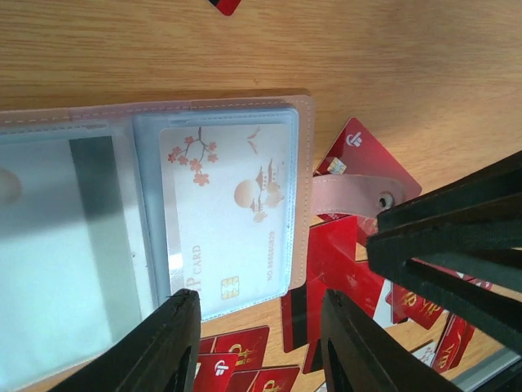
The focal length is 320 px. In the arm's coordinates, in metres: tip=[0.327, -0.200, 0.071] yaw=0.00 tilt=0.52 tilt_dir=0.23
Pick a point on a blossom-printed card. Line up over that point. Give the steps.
Blossom-printed card: at (229, 183)
Where the gripper would land: (205, 239)
Gap right in the image ≈ 0.012 m
Gap up in the image ≈ 0.024 m
Image right, in the arm's axes = (cos(yaw), sin(yaw)) = (cos(0.00), sin(0.00)) = (1.000, 0.000)
Image up, in the arm's axes = (-sin(yaw), cos(yaw)) = (0.000, 1.000)
Move = gap right × image right + gap up × image up = 0.012 × (1.000, 0.000) + 0.024 × (0.000, 1.000) = (0.012, 0.024) m
New position = tip + move = (0.327, -0.200) + (0.012, 0.024) = (0.339, -0.176) m
Length of the move = √(0.012² + 0.024²) = 0.027 m
Lined up to begin with (within 0.02 m)? 0.027 ≥ 0.02, so no
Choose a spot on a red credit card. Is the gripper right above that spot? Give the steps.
Red credit card: at (247, 343)
Where the gripper would land: (205, 239)
Gap right in the image ≈ 0.026 m
Gap up in the image ≈ -0.079 m
Image right, in the arm's axes = (cos(yaw), sin(yaw)) = (cos(0.00), sin(0.00)) = (1.000, 0.000)
Image up, in the arm's axes = (-sin(yaw), cos(yaw)) = (0.000, 1.000)
Move = gap right × image right + gap up × image up = 0.026 × (1.000, 0.000) + (-0.079) × (0.000, 1.000) = (0.026, -0.079) m
New position = tip + move = (0.327, -0.200) + (0.026, -0.079) = (0.353, -0.279) m
Length of the move = √(0.026² + (-0.079)²) = 0.083 m
Lined up (within 0.02 m)? 0.083 ≥ 0.02, so no
